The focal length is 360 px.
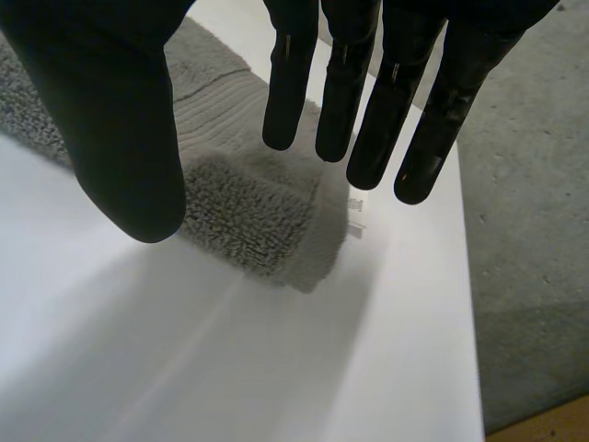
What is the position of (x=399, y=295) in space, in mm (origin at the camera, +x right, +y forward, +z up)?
(66, 220, -47)

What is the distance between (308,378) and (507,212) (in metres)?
0.624

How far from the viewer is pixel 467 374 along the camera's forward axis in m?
0.209

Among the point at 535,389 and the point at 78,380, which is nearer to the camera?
the point at 78,380

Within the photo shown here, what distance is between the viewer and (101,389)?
114mm

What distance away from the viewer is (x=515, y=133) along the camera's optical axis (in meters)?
0.579

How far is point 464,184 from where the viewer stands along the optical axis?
64.6cm

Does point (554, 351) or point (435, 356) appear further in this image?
point (554, 351)

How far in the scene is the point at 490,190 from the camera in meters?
0.635

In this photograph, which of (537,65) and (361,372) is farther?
(537,65)

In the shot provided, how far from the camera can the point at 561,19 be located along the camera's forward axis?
0.497m

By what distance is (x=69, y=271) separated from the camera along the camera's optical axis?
0.421 feet

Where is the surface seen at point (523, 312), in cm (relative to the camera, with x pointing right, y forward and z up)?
(47.1, 72.9, -19.2)

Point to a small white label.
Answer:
[356, 208]

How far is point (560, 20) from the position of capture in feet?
1.634

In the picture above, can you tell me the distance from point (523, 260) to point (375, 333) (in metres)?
0.624

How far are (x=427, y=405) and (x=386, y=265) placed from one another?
81 millimetres

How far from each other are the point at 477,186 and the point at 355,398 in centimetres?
58.2
